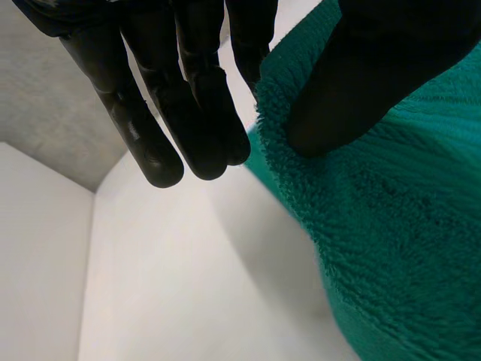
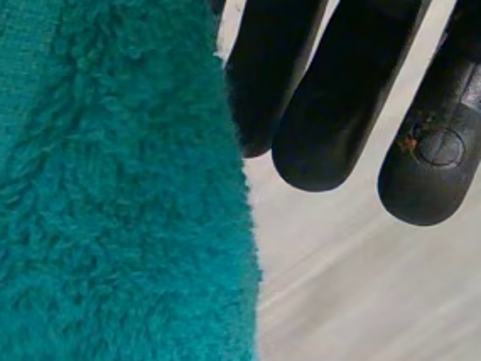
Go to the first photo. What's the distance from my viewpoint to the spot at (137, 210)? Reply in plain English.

43.1 cm.

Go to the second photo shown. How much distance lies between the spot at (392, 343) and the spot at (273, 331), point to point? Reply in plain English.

Around 12.1 cm.

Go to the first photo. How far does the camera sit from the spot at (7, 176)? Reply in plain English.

Around 47.9 cm.

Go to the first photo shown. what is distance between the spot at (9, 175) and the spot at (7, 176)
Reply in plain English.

That's roughly 0.9 cm.

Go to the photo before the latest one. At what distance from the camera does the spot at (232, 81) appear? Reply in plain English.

The camera is 49.7 cm from the spot at (232, 81).

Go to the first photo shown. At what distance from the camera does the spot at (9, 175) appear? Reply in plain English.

Depth: 48.8 cm.

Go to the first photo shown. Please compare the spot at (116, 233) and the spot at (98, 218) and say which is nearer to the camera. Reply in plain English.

It's the spot at (116, 233).

